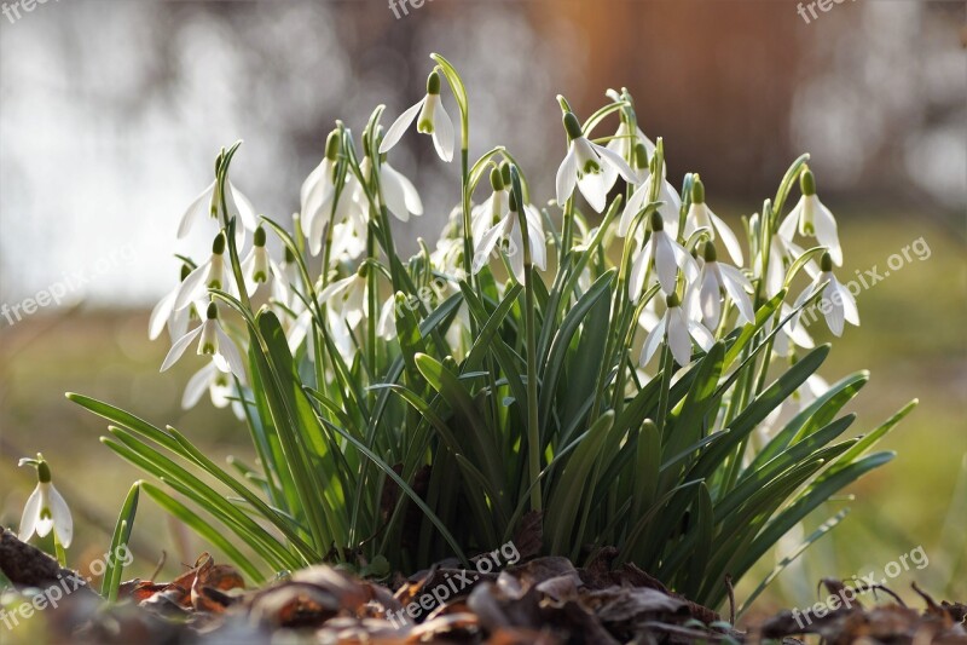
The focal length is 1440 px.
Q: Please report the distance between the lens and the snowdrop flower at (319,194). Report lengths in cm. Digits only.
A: 39.1
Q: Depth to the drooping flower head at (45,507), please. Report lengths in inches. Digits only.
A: 15.0
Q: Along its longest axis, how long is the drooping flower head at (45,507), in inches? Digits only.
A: 1.0
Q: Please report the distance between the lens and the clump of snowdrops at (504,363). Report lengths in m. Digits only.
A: 0.358
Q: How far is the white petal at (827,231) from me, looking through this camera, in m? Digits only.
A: 0.394
